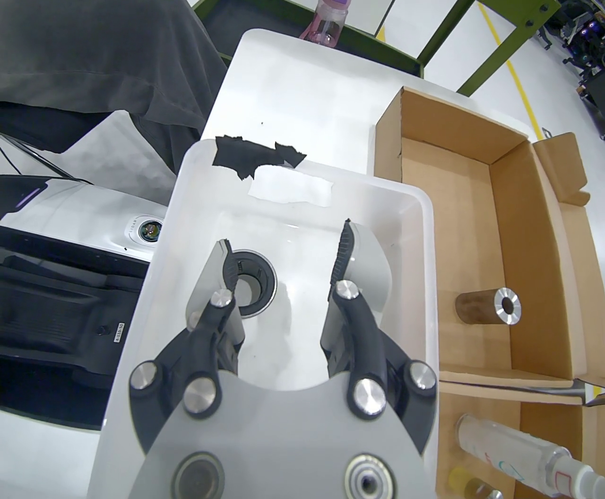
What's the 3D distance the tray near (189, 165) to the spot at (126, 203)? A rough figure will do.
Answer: 17 inches
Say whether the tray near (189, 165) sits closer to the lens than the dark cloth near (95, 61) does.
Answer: Yes
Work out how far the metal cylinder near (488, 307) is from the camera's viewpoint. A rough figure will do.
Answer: 9 inches
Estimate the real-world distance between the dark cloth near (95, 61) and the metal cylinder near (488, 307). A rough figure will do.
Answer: 24 inches
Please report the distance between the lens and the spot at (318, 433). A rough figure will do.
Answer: 2 inches
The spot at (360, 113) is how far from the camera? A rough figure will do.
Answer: 14 inches
